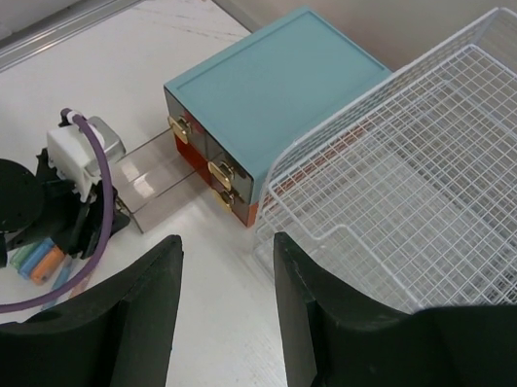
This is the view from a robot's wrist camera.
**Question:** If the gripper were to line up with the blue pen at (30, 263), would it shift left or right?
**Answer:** Left

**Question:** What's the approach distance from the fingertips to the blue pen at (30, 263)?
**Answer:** 6.2 in

